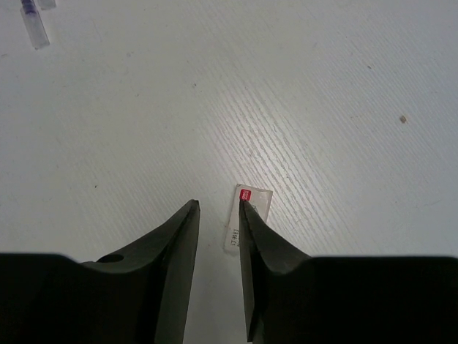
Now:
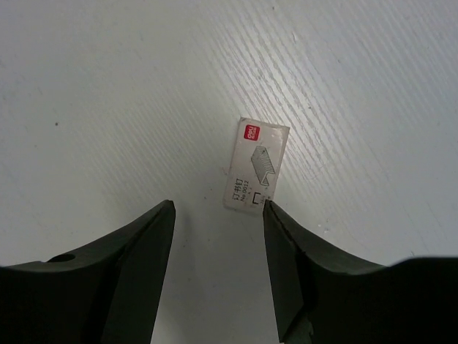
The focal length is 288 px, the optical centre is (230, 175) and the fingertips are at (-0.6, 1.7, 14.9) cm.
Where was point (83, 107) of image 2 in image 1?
[118, 174]
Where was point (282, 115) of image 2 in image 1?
[267, 182]
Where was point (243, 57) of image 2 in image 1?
[239, 141]
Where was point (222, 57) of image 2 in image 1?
[224, 140]
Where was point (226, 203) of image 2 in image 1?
[225, 248]
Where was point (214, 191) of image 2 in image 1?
[216, 239]
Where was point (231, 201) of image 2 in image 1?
[229, 247]
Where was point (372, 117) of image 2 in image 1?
[333, 184]
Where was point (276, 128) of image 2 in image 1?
[263, 191]
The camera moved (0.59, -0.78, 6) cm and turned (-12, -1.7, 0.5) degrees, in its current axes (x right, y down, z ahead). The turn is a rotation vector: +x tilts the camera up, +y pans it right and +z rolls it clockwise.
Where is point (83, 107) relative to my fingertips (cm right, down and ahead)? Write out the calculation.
Match in image 1: (118, 174)
Lens distortion: small
Without the rotation = (118, 174) rotated by (12, 1.7, -0.5) degrees = (125, 114)
Shift in x = 125 - 83 = 42 px
Pixels from centre = 125 - 230 = -105 px
Depth = (focal length * move right - pixels from centre * move ahead) / shift = (288 * 0.59 - (-105) * 6) / 42 = (169.92 - (-630)) / 42 = 799.92 / 42 = 19.0 cm
Right of the camera = (x - centre x) * depth / focal length = (83 - 230) * 19.0 / 288 = -9.7 cm
Down from the camera = (y - centre y) * depth / focal length = (107 - 175) * 19.0 / 288 = -4.5 cm
From the fingertips = (right, down, depth) - fingertips = (-9.7, -4.5, 19.0) - (-0.6, 1.7, 14.9) = (-9.1, -6.2, 4.1) cm
Between the fingers? no
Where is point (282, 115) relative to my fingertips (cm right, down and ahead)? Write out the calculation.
Match in image 1: (267, 182)
Lens distortion: small
Without the rotation = (267, 182) rotated by (12, 1.7, -0.5) degrees = (276, 121)
Shift in x = 276 - 282 = -6 px, too small to triangulate
Depth by eye ~ 18.2 cm
Right of the camera = (x - centre x) * depth / focal length = (282 - 230) * 18.2 / 288 = 3.3 cm
Down from the camera = (y - centre y) * depth / focal length = (115 - 175) * 18.2 / 288 = -3.8 cm
From the fingertips = (right, down, depth) - fingertips = (3.3, -3.8, 18.2) - (-0.6, 1.7, 14.9) = (3.9, -5.5, 3.3) cm
Between the fingers? no
